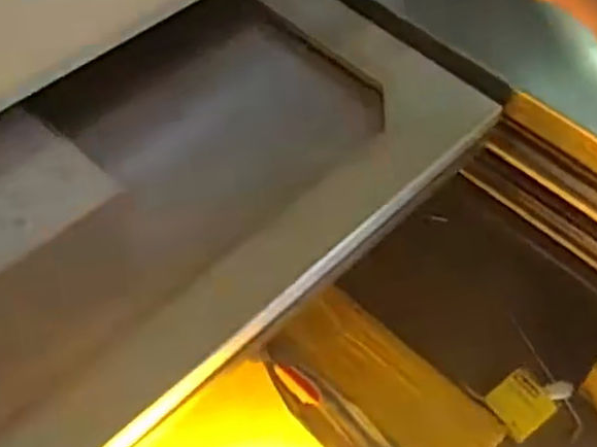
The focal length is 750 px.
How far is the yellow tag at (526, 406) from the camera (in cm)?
95.1
